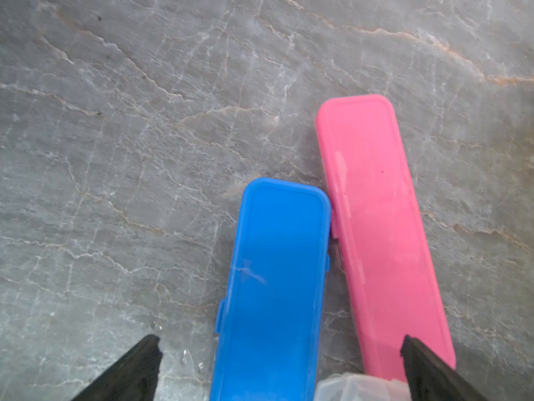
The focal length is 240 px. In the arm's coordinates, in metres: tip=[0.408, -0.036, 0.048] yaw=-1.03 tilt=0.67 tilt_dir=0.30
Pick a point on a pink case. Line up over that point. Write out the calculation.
Pink case: pixel (397, 307)
Going straight down, the gripper lands at: (276, 338)
Error right in the image ~ 0.066 m
Error up in the image ~ 0.009 m
Image right, in the arm's axes = (cos(yaw), sin(yaw)) = (cos(-1.03), sin(-1.03)) = (0.515, -0.857)
Image up, in the arm's axes = (-sin(yaw), cos(yaw)) = (0.857, 0.515)
Move = error right * image right + error up * image up = 0.066 * (0.515, -0.857) + 0.009 * (0.857, 0.515) = (0.042, -0.052) m
Target = tip + move = (0.408, -0.036) + (0.042, -0.052) = (0.450, -0.088) m
Distance to move = sqrt(0.042**2 + (-0.052)**2) = 0.067 m
Already lined up (within 0.02 m)? 0.067 >= 0.02, so no
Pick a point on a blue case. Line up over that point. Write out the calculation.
Blue case: pixel (264, 289)
Going straight down, the gripper lands at: (276, 338)
Error right in the image ~ -0.006 m
Error up in the image ~ 0.020 m
Image right, in the arm's axes = (cos(yaw), sin(yaw)) = (cos(-1.03), sin(-1.03)) = (0.515, -0.857)
Image up, in the arm's axes = (-sin(yaw), cos(yaw)) = (0.857, 0.515)
Move = error right * image right + error up * image up = -0.006 * (0.515, -0.857) + 0.020 * (0.857, 0.515) = (0.014, 0.015) m
Target = tip + move = (0.408, -0.036) + (0.014, 0.015) = (0.422, -0.021) m
Distance to move = sqrt(0.014**2 + 0.015**2) = 0.021 m
Already lined up (within 0.02 m)? 0.021 >= 0.02, so no
